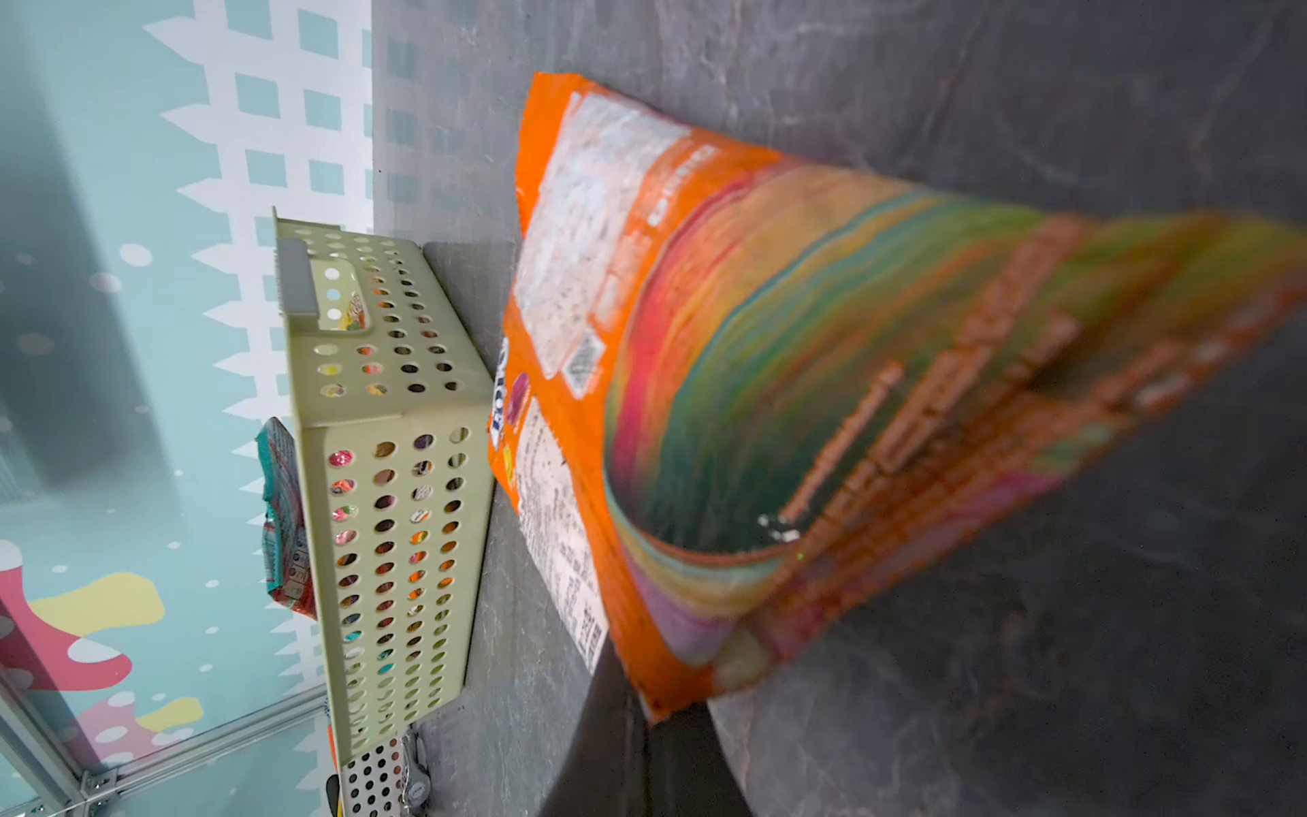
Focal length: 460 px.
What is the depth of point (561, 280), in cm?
11.3
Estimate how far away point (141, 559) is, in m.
0.589
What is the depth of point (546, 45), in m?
0.166
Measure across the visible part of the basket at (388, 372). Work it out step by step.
Physical size ≈ 31.7 cm
Edges: (373, 235), (426, 713)
Size in the image = √((426 - 373)² + (713 - 235)²) = 481 px
